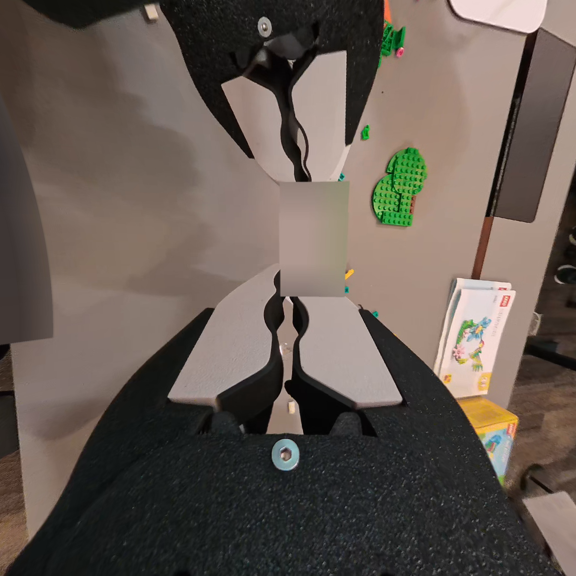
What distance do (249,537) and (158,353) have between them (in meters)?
0.055

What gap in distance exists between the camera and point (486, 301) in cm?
40.1

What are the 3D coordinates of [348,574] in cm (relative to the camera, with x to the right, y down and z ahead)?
(0.9, 4.3, 3.6)

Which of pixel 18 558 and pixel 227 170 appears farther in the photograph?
pixel 227 170

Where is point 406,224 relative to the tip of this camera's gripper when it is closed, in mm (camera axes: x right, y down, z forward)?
(162, -77, 187)

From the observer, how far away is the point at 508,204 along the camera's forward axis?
385 mm

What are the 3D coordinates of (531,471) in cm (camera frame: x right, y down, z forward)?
(195.6, 147.4, 194.4)

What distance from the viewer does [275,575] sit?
36 mm

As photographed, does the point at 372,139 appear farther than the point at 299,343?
Yes

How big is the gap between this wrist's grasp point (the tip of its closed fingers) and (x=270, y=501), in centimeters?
11.1

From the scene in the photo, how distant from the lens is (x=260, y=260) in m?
0.288

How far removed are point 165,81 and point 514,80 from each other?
1.514ft

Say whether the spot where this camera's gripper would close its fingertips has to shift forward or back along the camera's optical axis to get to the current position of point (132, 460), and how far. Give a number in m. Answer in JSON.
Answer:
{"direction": "back", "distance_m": 0.092}

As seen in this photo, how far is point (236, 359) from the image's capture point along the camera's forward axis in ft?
0.243

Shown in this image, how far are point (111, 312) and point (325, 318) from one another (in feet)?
0.843

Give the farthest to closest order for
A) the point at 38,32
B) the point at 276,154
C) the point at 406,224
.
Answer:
the point at 406,224 > the point at 38,32 > the point at 276,154

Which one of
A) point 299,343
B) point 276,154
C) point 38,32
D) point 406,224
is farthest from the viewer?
point 406,224

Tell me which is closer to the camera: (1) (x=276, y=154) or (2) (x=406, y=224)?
(1) (x=276, y=154)

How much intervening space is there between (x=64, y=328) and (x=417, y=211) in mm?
443

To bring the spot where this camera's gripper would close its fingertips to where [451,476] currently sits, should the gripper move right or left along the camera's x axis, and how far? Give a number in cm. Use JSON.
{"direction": "right", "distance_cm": 3.3}

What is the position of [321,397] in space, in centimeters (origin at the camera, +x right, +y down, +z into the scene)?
(0.9, 3.1, 6.8)

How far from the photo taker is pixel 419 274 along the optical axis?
0.361 meters

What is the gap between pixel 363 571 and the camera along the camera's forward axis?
1.44 inches

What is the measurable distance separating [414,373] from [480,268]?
430mm

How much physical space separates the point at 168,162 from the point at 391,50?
28.6cm

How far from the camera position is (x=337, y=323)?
0.289 feet

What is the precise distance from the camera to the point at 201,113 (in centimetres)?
24.2
